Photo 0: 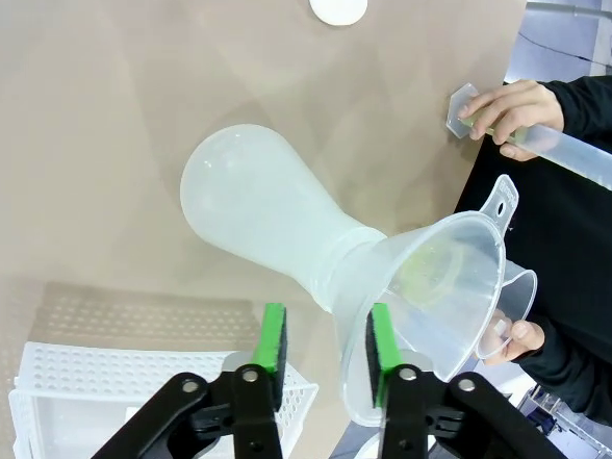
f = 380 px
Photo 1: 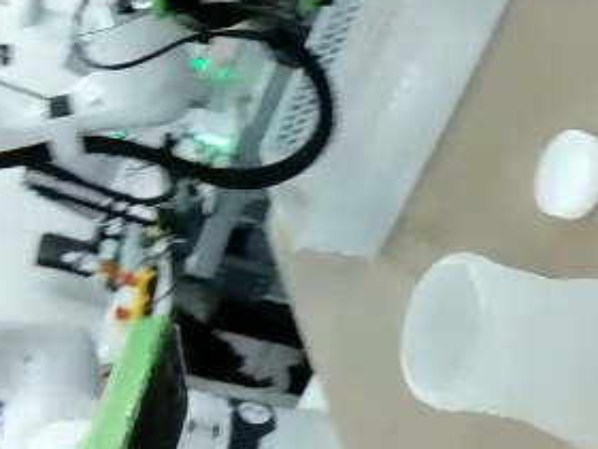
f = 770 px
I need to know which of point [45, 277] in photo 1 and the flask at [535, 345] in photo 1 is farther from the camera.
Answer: Point [45, 277] in photo 1
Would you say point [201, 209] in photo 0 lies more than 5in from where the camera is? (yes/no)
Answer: Yes
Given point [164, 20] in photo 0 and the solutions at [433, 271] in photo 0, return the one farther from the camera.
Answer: Point [164, 20] in photo 0
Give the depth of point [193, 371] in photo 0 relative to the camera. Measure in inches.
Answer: 12.5in
